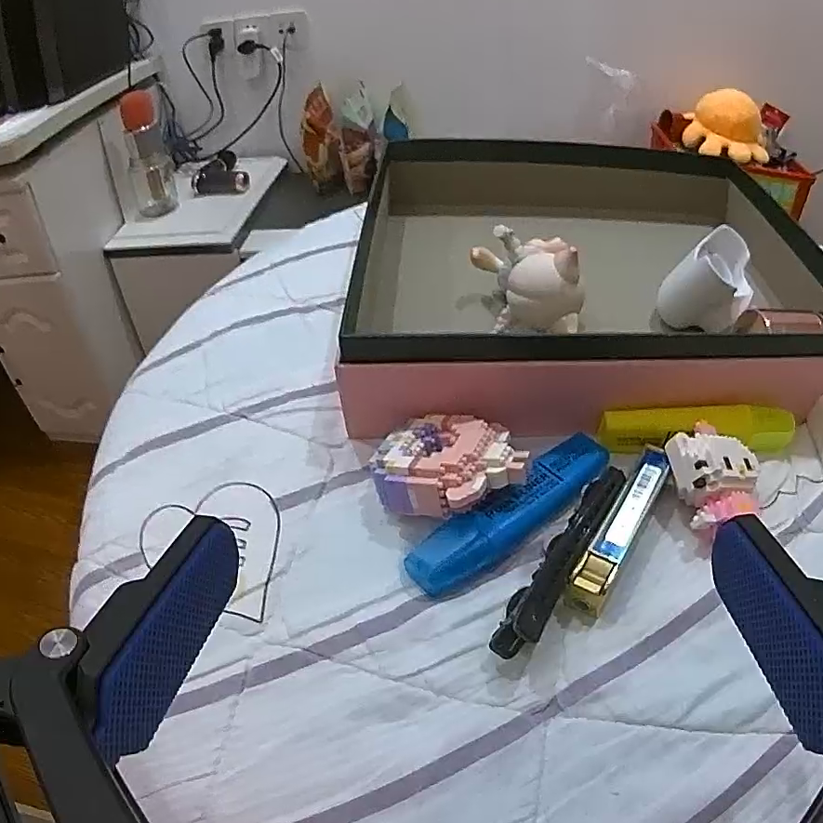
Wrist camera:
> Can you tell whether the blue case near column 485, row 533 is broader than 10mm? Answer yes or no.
Yes.
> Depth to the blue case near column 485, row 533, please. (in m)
Approximately 0.211m.
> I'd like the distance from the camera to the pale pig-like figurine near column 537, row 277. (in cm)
Approximately 28.2cm.
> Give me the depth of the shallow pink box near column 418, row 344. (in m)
Approximately 0.234m.
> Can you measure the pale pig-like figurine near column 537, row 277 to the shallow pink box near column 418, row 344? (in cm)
Approximately 8.0cm.
